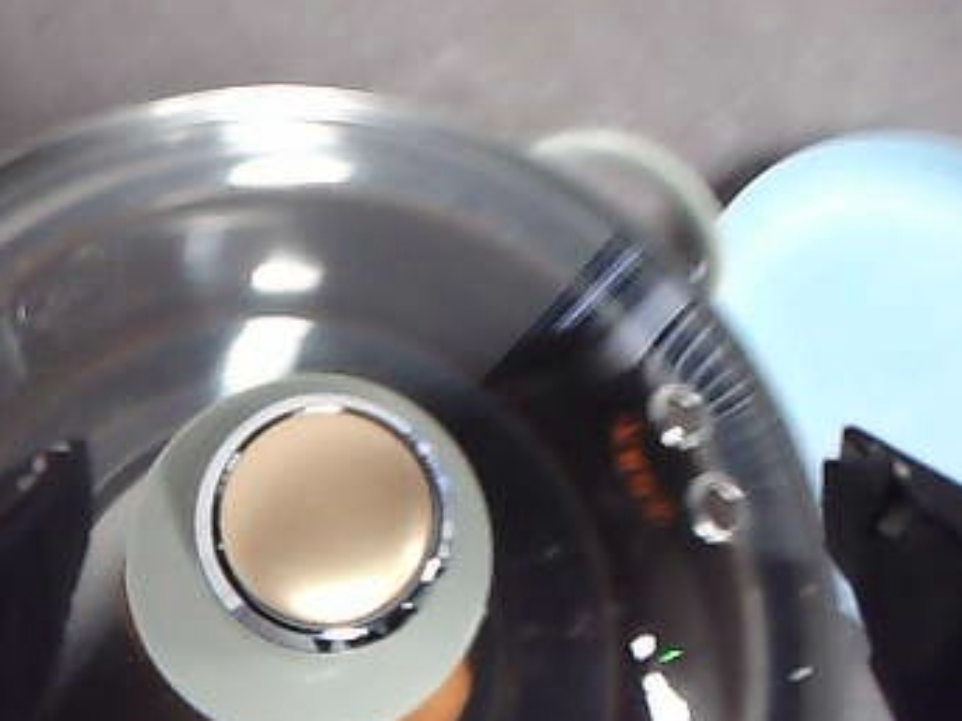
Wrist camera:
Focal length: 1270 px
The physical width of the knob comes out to 4 cm.
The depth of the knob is 23 cm.
